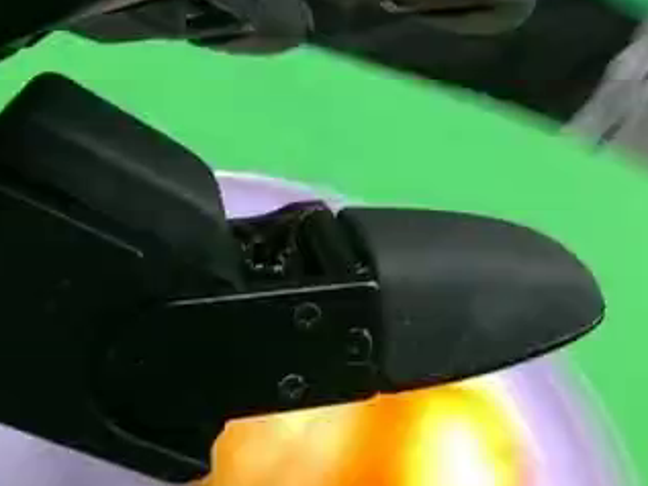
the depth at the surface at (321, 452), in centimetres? 19.5 centimetres or so.
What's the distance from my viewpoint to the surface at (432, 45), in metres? I'd say 0.977 metres.
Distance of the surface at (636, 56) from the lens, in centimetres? 99.0 centimetres.
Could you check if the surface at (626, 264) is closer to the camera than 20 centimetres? no
